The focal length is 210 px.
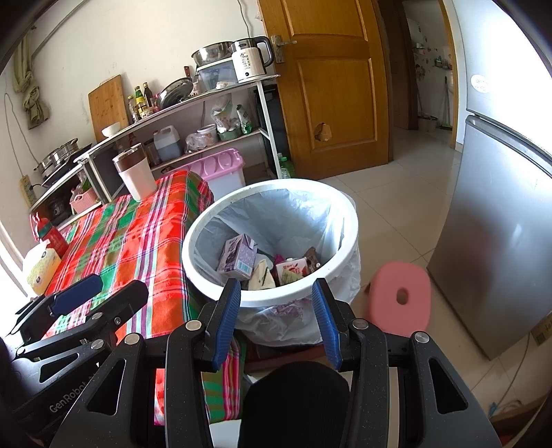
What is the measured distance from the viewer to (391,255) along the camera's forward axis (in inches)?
31.90

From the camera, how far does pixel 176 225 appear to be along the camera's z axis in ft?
1.11

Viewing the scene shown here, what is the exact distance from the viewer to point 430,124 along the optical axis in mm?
2024

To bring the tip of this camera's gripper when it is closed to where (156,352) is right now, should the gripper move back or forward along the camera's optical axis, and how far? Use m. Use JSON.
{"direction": "back", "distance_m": 0.066}

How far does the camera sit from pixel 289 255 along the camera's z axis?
1.339 ft

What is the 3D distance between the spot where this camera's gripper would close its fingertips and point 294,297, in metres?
0.07

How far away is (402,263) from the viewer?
0.57 meters

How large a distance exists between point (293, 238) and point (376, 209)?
2.798ft

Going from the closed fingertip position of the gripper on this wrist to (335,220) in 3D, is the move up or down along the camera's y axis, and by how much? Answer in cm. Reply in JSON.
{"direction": "up", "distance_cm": 5.5}

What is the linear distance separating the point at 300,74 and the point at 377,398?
1.31 metres

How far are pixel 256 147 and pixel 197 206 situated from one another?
1088 mm

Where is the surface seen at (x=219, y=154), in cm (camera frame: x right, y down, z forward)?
(-34.1, -48.7, 123.7)

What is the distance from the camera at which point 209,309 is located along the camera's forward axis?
91mm

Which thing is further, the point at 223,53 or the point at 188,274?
the point at 223,53

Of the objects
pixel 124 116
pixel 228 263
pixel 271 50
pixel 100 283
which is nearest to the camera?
pixel 100 283

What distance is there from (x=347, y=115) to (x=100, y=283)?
4.678 feet

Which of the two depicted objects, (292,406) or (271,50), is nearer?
(292,406)

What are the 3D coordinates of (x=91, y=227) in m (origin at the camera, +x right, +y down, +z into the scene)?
(-0.524, -0.014, 0.441)

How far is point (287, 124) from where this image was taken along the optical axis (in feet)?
3.72

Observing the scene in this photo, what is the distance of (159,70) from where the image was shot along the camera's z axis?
3.111ft

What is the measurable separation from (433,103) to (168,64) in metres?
3.23

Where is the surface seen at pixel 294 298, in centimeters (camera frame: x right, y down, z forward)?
(1.9, 6.3, 19.5)

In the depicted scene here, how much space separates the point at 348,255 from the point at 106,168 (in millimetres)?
1397

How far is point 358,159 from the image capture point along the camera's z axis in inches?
53.05

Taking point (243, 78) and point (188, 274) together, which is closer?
point (188, 274)

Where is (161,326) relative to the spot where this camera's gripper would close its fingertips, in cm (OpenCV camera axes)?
(-12.1, 6.5, 5.9)

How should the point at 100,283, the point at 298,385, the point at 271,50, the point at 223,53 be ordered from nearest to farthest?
1. the point at 100,283
2. the point at 298,385
3. the point at 271,50
4. the point at 223,53
